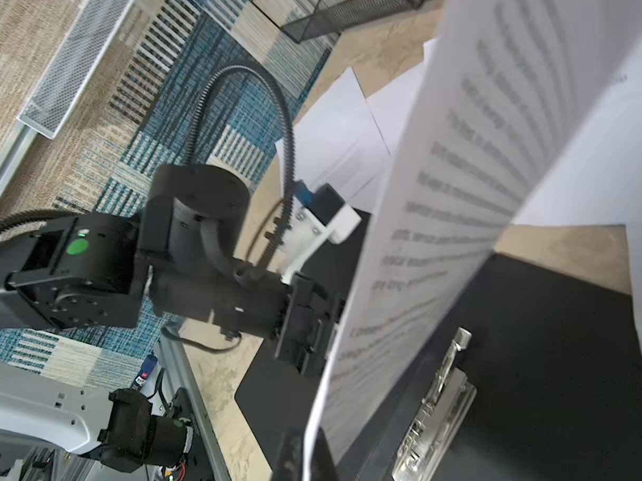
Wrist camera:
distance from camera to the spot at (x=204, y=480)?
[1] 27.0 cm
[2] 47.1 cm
[2] 47.1 cm
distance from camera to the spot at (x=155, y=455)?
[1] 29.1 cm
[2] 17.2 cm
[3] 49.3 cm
[3] 49.3 cm
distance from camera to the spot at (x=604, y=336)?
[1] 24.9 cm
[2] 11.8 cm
[1] 24.9 cm
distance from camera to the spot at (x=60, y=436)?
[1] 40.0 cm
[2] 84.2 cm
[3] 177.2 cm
[1] 40.0 cm
